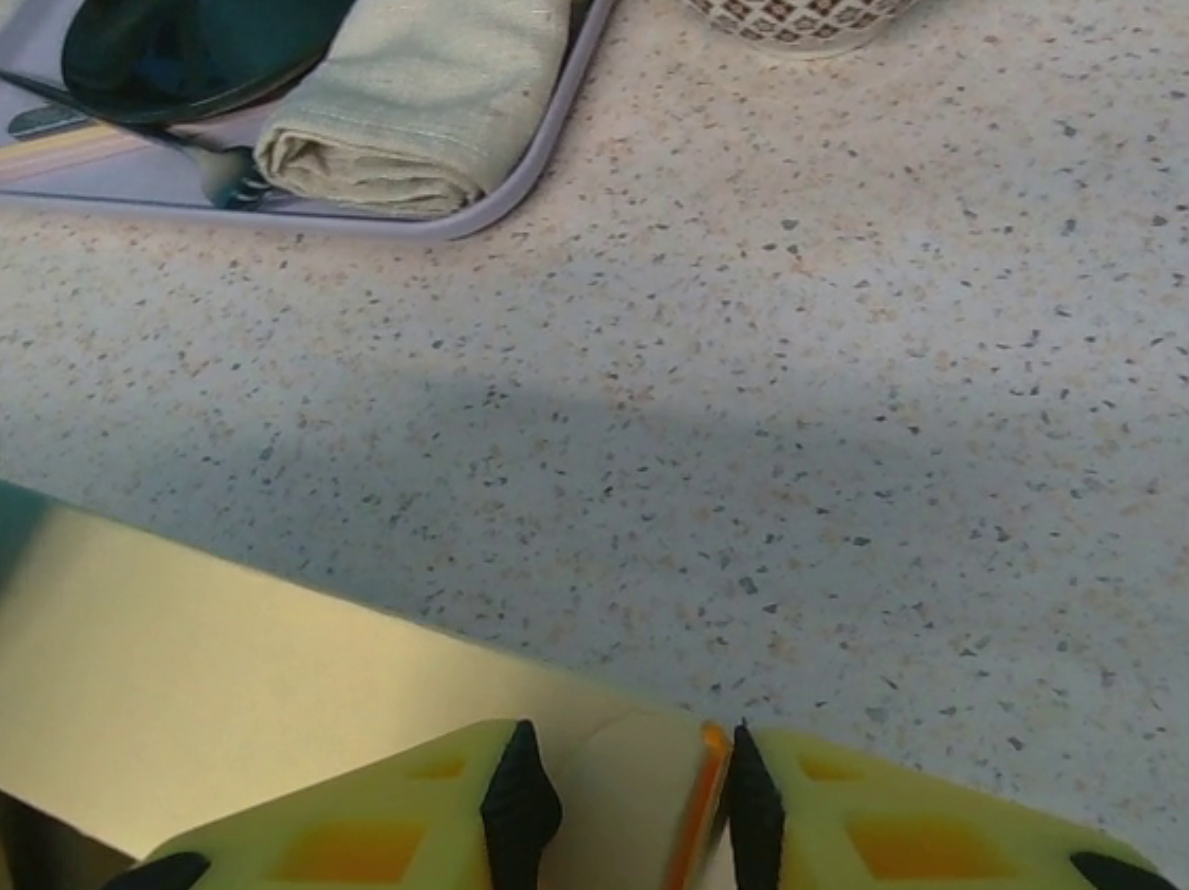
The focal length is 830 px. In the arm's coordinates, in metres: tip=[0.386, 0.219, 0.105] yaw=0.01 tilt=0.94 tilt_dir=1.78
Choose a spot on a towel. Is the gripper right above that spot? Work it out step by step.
Towel: pixel (422, 106)
Where the gripper would land: (636, 771)
Offset right in the picture ≈ -0.081 m
Offset up in the picture ≈ 0.200 m
Picture right, in the arm's axes = (cos(yaw), sin(yaw)) = (cos(0.01), sin(0.01)) = (1.000, 0.010)
Picture up, in the arm's axes = (-sin(yaw), cos(yaw)) = (-0.010, 1.000)
Move = offset right × picture right + offset up × picture up = -0.081 × (1.000, 0.010) + 0.200 × (-0.010, 1.000) = (-0.083, 0.199) m
New position = tip + move = (0.386, 0.219) + (-0.083, 0.199) = (0.303, 0.418) m
Length of the move = √((-0.083)² + 0.199²) = 0.216 m
Lined up (within 0.02 m)? 0.216 ≥ 0.02, so no
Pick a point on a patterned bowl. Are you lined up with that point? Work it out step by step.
Patterned bowl: pixel (809, 1)
Where the gripper would land: (636, 771)
Offset right in the picture ≈ 0.036 m
Offset up in the picture ≈ 0.190 m
Picture right, in the arm's axes = (cos(yaw), sin(yaw)) = (cos(0.01), sin(0.01)) = (1.000, 0.010)
Picture up, in the arm's axes = (-sin(yaw), cos(yaw)) = (-0.010, 1.000)
Move = offset right × picture right + offset up × picture up = 0.036 × (1.000, 0.010) + 0.190 × (-0.010, 1.000) = (0.034, 0.190) m
New position = tip + move = (0.386, 0.219) + (0.034, 0.190) = (0.420, 0.409) m
Length of the move = √(0.034² + 0.190²) = 0.193 m
Lined up (within 0.02 m)? 0.193 ≥ 0.02, so no
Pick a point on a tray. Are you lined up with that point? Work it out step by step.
Tray: pixel (140, 184)
Where the gripper would land: (636, 771)
Offset right in the picture ≈ -0.221 m
Offset up in the picture ≈ 0.229 m
Picture right, in the arm's axes = (cos(yaw), sin(yaw)) = (cos(0.01), sin(0.01)) = (1.000, 0.010)
Picture up, in the arm's axes = (-sin(yaw), cos(yaw)) = (-0.010, 1.000)
Move = offset right × picture right + offset up × picture up = -0.221 × (1.000, 0.010) + 0.229 × (-0.010, 1.000) = (-0.223, 0.227) m
New position = tip + move = (0.386, 0.219) + (-0.223, 0.227) = (0.163, 0.446) m
Length of the move = √((-0.223)² + 0.227²) = 0.318 m
Lined up (within 0.02 m)? 0.318 ≥ 0.02, so no
